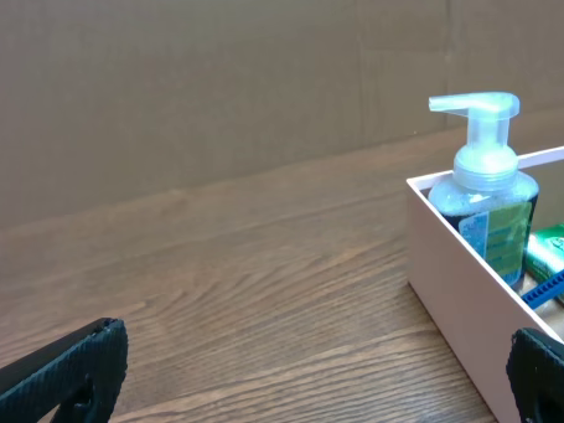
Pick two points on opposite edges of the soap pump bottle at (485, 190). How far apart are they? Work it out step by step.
Actual size ≈ 7.7 cm
Edges: (430, 190), (538, 190)
Size in the image = 538 - 430 = 108 px
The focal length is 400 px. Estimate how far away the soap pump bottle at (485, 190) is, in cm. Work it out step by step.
Depth = focal length · actual size / size in the image = 400 · 7.7 / 108 = 28.5 cm
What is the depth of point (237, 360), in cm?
31.2
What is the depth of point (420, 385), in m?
0.274
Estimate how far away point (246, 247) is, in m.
0.448
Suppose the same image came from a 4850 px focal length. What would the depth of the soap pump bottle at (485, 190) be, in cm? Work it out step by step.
Depth = focal length · actual size / size in the image = 4850 · 7.7 / 108 = 345.8 cm
